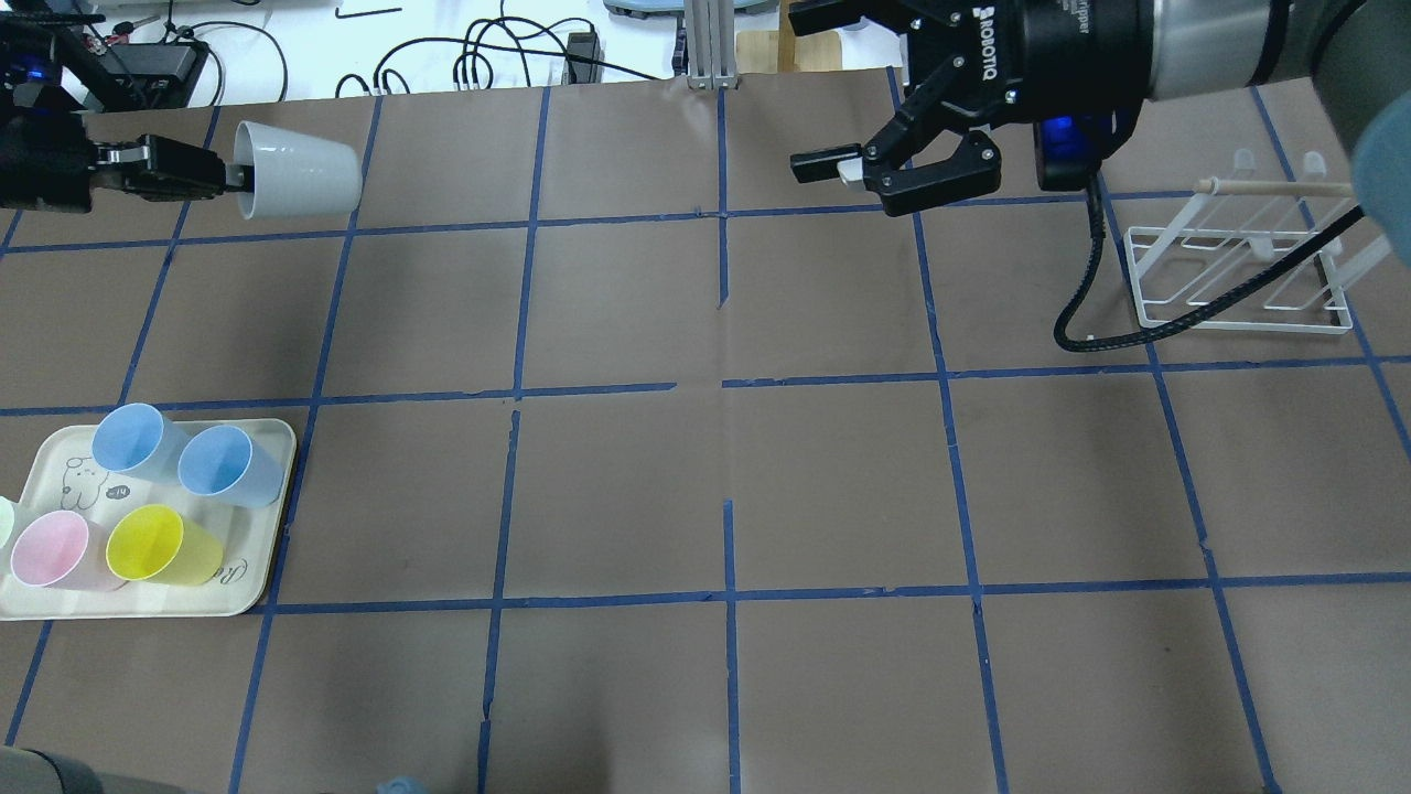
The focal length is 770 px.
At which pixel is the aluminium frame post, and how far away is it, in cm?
(710, 23), 96.9 cm
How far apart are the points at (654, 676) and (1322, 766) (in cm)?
61.5
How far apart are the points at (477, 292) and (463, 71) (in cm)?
41.9
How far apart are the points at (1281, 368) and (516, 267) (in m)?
0.895
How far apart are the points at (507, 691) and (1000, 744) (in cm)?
47.4
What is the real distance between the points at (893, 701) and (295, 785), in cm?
57.7
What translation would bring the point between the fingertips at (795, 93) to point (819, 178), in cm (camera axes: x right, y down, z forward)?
1.0, 5.3, -2.1
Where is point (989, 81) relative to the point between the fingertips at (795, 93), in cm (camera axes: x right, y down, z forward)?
9.0, 1.3, -4.9
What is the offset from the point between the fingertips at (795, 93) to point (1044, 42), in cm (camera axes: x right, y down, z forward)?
10.6, 0.6, -7.4
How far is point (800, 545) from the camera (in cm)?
80.1
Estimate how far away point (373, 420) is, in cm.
89.0
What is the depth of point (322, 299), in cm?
96.0
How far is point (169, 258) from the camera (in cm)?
100.0
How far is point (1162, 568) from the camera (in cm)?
77.3
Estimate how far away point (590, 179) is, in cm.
101.6
